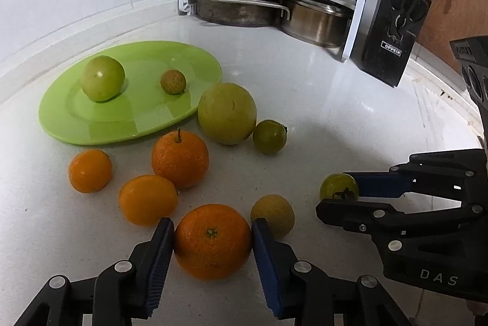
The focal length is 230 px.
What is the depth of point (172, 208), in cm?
14.0
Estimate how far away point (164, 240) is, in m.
0.098
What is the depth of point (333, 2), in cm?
33.0
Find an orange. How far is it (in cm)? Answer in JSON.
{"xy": [211, 241], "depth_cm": 10.3}
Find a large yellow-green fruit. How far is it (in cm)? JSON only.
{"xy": [226, 107], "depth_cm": 16.5}
